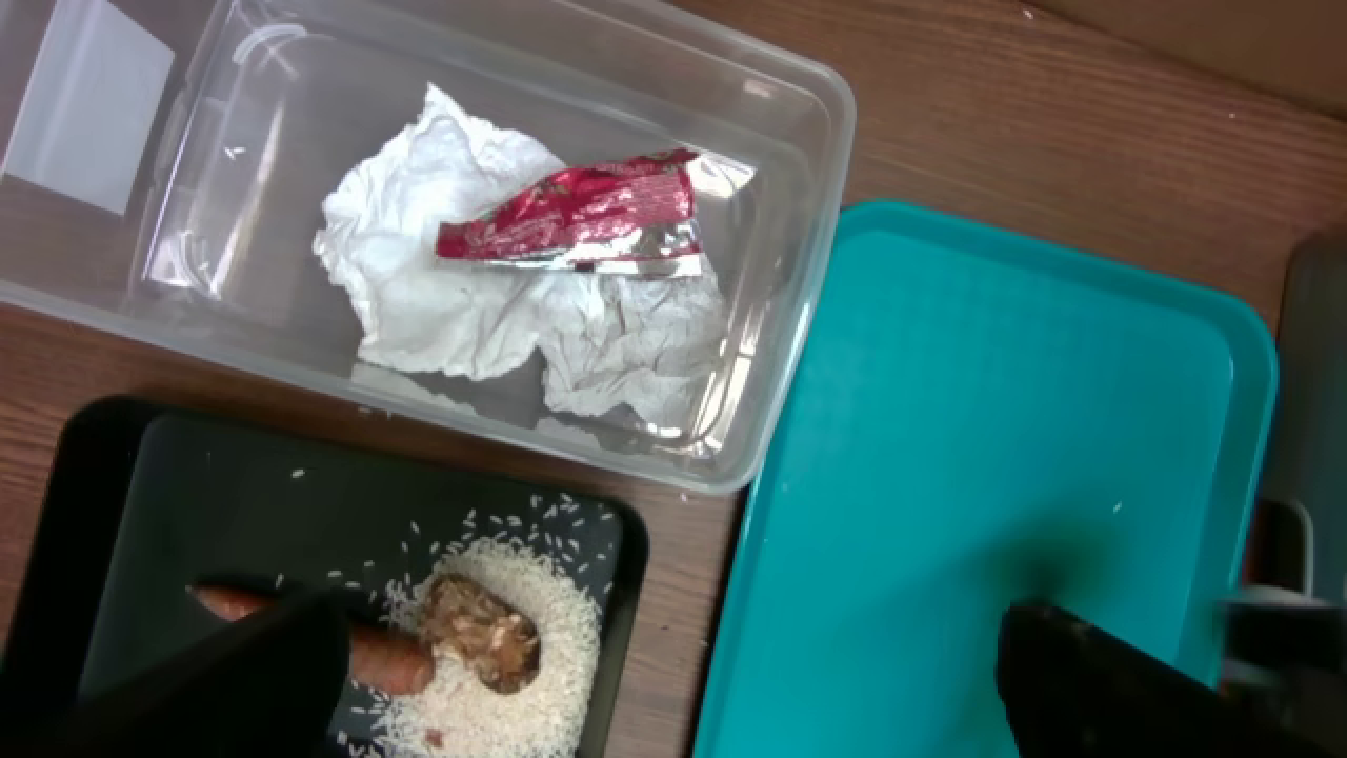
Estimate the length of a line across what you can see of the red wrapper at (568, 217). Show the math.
Real span ≈ 4.7 cm
Opposite edges: (568, 169), (568, 268)
Span in pixels = 268 - 169 = 99 px
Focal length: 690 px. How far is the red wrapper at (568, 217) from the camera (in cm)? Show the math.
Distance = focal length * real span / span in pixels = 690 * 4.7 / 99 = 32.8 cm
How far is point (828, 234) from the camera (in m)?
0.286
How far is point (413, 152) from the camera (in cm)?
32.3
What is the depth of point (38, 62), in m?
0.256
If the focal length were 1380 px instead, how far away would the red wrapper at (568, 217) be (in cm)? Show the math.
Distance = focal length * real span / span in pixels = 1380 * 4.7 / 99 = 65.5 cm
